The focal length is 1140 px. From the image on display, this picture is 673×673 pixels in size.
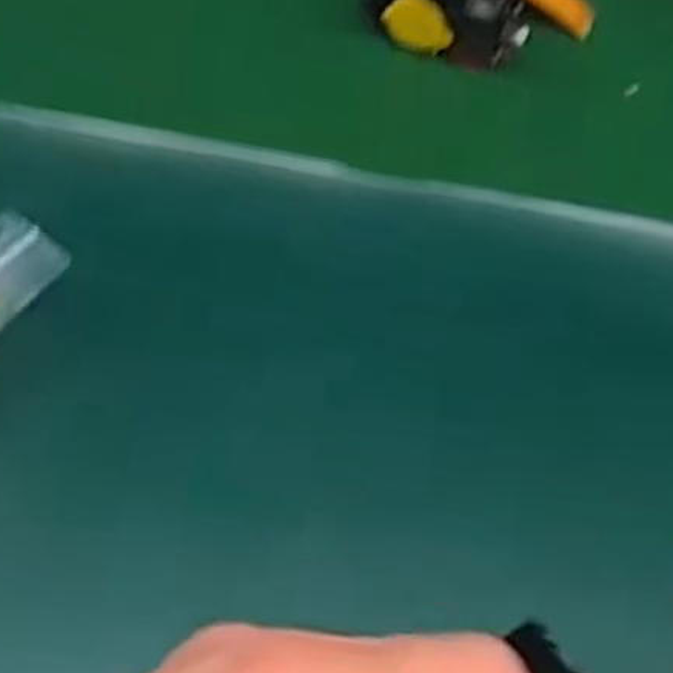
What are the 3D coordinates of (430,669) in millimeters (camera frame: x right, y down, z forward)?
(16, 56, 189)

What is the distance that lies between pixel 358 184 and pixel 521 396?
0.272ft

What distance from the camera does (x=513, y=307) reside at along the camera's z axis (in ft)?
1.162

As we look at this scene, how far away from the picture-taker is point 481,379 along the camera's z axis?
355 mm

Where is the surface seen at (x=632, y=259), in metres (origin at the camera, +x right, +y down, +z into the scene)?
(0.093, -0.024, 0.357)

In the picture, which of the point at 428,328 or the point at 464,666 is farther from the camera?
the point at 428,328

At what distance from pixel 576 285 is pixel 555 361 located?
2.5 centimetres

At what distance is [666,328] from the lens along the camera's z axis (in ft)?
1.158

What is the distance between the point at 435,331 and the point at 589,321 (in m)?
0.049

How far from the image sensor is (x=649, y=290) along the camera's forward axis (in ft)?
1.165

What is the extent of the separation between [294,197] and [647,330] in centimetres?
11.7

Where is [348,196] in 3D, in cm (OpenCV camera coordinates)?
(0.4, -4.2, 34.7)

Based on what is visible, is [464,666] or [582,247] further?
[582,247]

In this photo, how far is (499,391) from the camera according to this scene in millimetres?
355

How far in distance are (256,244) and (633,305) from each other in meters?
0.119

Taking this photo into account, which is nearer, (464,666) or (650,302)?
(464,666)

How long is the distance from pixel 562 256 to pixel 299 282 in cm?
8.3

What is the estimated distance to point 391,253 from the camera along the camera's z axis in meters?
0.350

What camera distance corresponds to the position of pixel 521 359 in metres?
0.355

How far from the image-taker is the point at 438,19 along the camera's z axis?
0.395 m

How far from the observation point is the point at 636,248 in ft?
1.171
